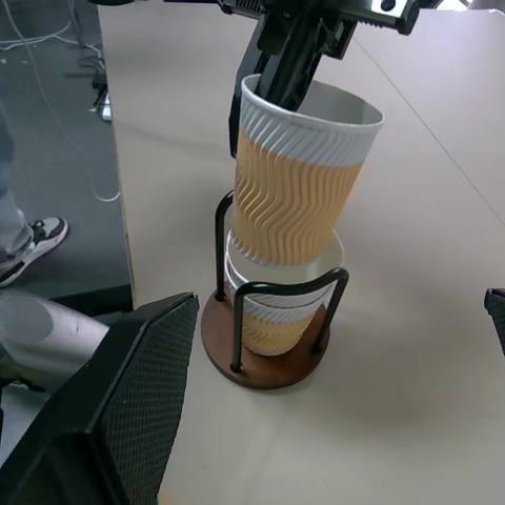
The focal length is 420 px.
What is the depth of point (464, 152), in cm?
54.7
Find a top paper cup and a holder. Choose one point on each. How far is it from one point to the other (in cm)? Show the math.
Top paper cup: pixel (301, 158), depth: about 18.4 cm
Holder: pixel (255, 370), depth: about 31.4 cm
Difference in the image plane: about 13.6 cm
Depth difference = 31.4 - 18.4 = 13.0 cm
Distance = sqrt(difference in the image plane^2 + depth difference^2) = sqrt(13.6^2 + 13.0^2) = 18.8 cm
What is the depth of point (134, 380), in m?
0.067
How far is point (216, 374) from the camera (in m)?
0.314
